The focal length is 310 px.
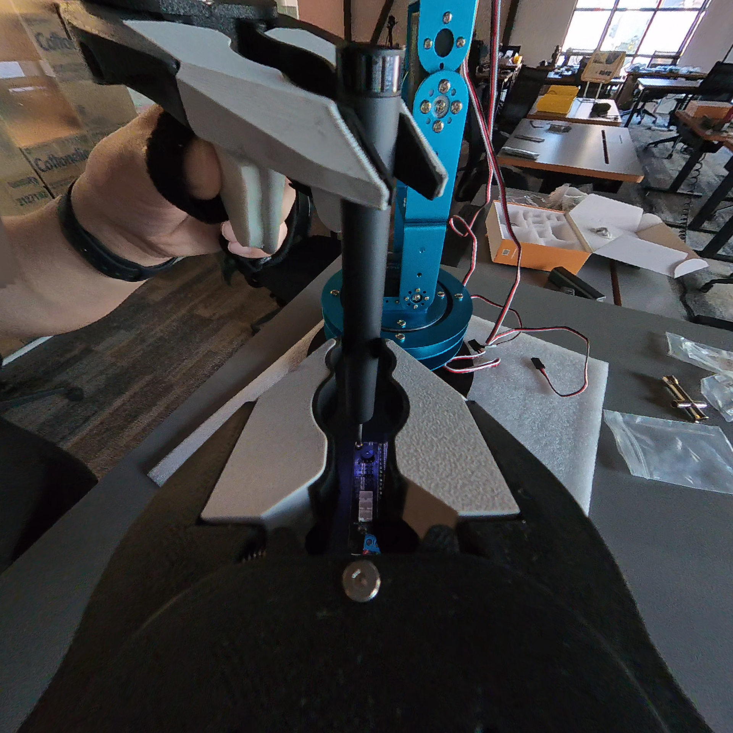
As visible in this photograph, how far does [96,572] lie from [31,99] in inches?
97.14

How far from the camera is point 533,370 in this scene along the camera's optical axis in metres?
0.299

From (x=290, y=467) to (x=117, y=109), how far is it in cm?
274.7

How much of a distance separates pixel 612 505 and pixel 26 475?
425 millimetres

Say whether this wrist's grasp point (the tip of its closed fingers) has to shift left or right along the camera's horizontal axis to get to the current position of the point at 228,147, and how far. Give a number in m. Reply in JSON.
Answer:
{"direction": "left", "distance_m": 0.038}

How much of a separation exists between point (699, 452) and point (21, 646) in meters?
0.464

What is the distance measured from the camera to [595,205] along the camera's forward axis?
3.879 feet

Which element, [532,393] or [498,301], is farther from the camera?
[498,301]

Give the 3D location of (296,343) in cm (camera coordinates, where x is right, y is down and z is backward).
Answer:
(-7.3, -2.4, -31.9)

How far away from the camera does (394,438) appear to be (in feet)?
0.269

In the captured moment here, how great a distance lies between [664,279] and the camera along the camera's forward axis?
1071 millimetres

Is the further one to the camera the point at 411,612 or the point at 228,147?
the point at 228,147

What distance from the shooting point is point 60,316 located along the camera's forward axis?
0.852ft

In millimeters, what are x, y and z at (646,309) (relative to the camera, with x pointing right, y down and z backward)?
(871, -179, -957)

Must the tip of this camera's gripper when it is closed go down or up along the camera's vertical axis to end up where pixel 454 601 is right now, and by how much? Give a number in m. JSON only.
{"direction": "down", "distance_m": 0.050}

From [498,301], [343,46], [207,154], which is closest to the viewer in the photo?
[343,46]

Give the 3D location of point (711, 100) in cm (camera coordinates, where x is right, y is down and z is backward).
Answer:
(431.6, -333.5, -385.2)

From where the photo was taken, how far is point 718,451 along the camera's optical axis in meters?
0.245

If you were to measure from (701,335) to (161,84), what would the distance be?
503mm

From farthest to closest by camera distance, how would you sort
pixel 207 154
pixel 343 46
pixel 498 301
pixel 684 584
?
pixel 498 301 > pixel 684 584 > pixel 207 154 > pixel 343 46

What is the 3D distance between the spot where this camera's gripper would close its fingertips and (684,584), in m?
0.247

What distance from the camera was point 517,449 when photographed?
0.258 ft

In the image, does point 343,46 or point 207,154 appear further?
point 207,154

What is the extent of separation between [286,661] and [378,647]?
0.013 metres

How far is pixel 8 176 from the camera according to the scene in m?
1.508

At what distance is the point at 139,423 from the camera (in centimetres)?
140.0

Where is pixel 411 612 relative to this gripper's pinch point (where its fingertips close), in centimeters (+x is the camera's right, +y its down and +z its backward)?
(0.8, 5.0, 10.7)
